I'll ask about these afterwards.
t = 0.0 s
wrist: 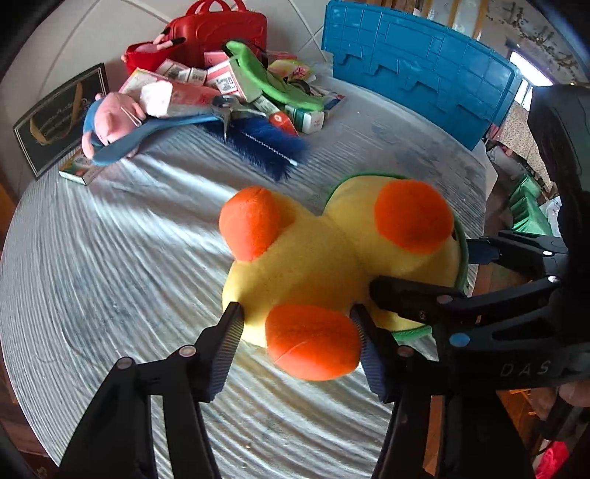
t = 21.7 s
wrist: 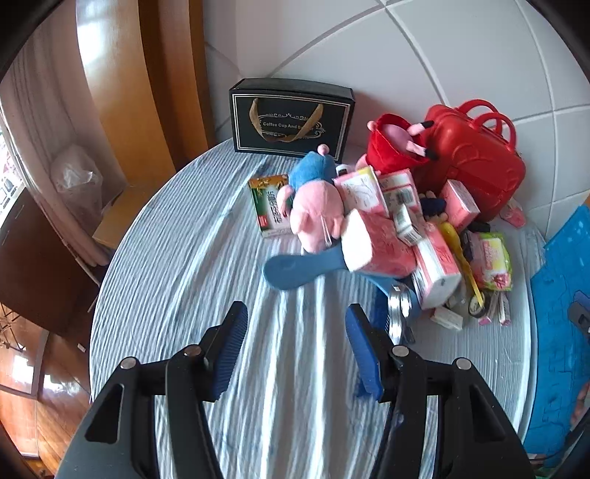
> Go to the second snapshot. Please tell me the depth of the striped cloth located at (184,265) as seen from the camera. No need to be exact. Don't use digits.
thirty-six centimetres
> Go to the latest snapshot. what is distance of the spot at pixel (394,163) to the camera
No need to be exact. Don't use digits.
thirty-four centimetres
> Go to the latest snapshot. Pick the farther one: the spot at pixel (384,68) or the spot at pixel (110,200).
the spot at pixel (110,200)
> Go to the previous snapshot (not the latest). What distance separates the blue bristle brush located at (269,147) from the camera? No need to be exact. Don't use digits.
twenty-seven centimetres
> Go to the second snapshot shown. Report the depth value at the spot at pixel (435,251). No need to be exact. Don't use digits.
twenty-nine centimetres
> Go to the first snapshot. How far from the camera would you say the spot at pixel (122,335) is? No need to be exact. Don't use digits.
fourteen centimetres
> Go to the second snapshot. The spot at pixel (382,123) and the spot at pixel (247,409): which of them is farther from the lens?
the spot at pixel (382,123)
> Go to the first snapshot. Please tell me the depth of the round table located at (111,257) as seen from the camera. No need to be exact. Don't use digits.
eighteen centimetres
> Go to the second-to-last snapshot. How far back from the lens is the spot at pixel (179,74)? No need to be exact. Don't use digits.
twenty-seven centimetres
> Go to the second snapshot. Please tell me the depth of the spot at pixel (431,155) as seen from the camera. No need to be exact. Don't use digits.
thirty-one centimetres
